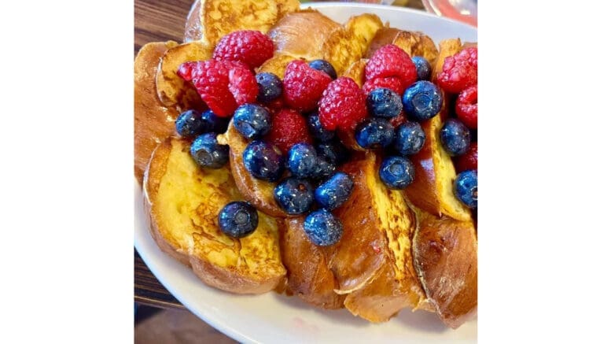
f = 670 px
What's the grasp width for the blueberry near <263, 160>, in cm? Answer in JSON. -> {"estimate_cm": 1.8}
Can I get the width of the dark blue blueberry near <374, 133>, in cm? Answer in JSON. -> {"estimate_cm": 1.5}
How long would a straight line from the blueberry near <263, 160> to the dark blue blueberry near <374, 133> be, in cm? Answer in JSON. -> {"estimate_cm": 4.4}
